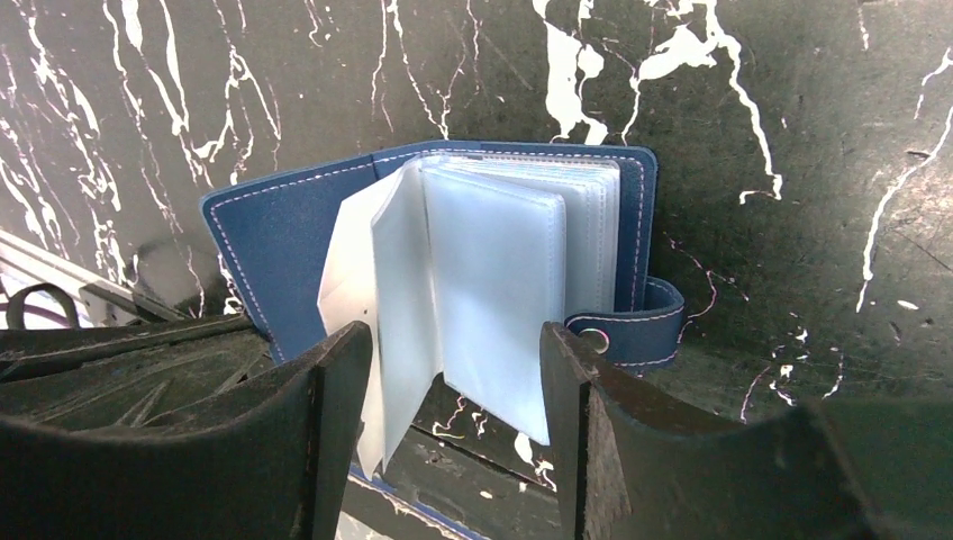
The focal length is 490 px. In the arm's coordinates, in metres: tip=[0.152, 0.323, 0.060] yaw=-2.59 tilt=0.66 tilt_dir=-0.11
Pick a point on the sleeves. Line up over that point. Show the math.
Sleeves: at (495, 281)
Where the gripper would land: (486, 301)
Offset right in the image: about 0.003 m
Offset up in the image: about 0.009 m
Image right, in the arm's axes = (cos(yaw), sin(yaw)) = (cos(-2.59), sin(-2.59)) = (-0.852, -0.524)
Image up, in the arm's axes = (-sin(yaw), cos(yaw)) = (0.524, -0.852)
Move = offset right * image right + offset up * image up = 0.003 * (-0.852, -0.524) + 0.009 * (0.524, -0.852) = (0.002, -0.009) m
Target = tip + move = (0.152, 0.323) + (0.002, -0.009) = (0.154, 0.314) m
Length of the move = sqrt(0.002^2 + (-0.009)^2) = 0.009 m
Lined up to begin with (within 0.02 m)? 0.009 < 0.02, so yes
